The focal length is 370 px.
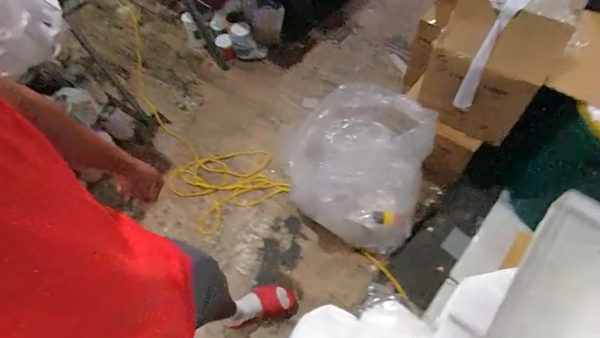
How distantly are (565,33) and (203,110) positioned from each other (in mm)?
1514

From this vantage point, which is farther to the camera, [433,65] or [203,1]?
[203,1]

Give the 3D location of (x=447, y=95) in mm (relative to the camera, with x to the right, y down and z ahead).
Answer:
(512, -256, 1280)

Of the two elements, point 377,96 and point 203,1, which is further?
point 203,1

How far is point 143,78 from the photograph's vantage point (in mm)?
1984

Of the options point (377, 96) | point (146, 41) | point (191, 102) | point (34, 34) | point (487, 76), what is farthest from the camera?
point (146, 41)

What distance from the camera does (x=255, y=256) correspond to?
1.486 metres

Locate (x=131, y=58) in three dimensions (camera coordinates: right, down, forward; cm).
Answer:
(-92.0, -60.4, 201.8)

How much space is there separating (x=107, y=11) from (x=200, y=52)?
28.27 inches

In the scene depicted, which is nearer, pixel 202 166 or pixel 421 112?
pixel 421 112

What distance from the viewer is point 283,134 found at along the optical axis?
1.763 meters

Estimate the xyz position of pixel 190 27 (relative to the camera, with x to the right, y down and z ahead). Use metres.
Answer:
(-0.604, -0.783, 2.047)

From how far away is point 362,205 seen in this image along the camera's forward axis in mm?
1340

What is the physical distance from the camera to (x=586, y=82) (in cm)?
125.9

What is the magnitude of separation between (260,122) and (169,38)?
0.785m

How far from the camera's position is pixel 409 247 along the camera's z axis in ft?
4.756

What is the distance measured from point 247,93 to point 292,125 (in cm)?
32.4

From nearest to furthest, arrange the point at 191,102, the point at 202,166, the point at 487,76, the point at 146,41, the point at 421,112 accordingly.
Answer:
1. the point at 487,76
2. the point at 421,112
3. the point at 202,166
4. the point at 191,102
5. the point at 146,41

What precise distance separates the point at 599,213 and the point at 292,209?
48.21 inches

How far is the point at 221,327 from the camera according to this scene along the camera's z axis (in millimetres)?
1317

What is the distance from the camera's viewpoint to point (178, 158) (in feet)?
5.760

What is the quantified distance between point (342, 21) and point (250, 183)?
3.944ft

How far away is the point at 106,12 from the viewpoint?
2.217 meters
